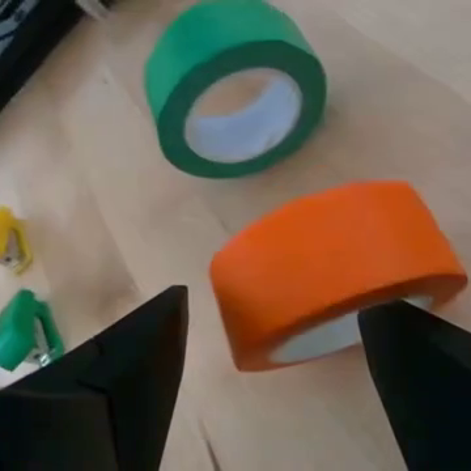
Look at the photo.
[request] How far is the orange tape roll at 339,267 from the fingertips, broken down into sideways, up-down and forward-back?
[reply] Right 1.0cm, up 2.0cm, back 1.8cm.
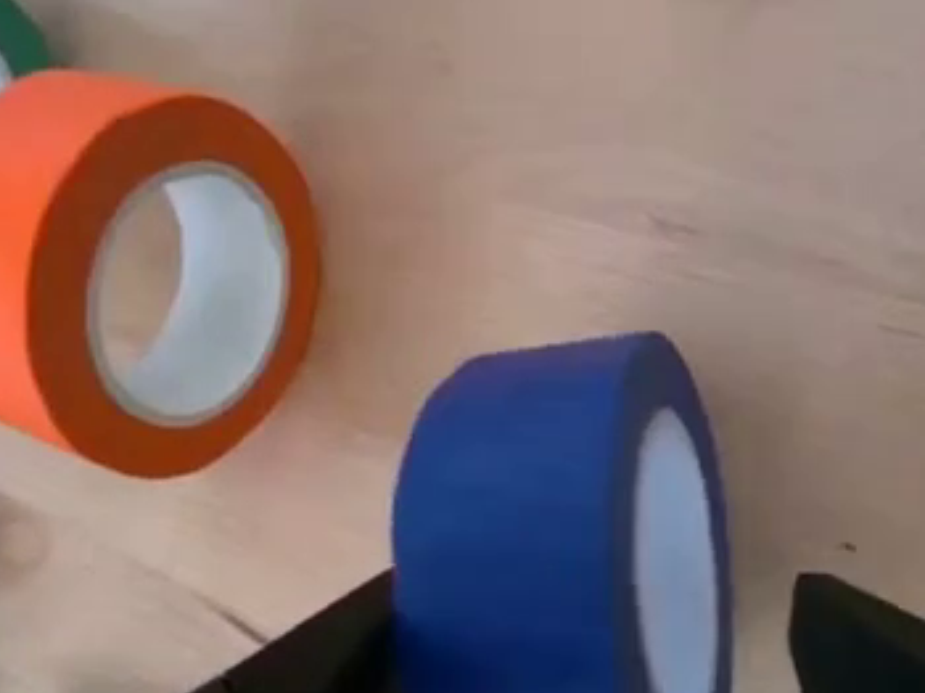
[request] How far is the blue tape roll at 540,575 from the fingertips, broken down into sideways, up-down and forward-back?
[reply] Left 1.0cm, up 1.7cm, back 2.2cm.
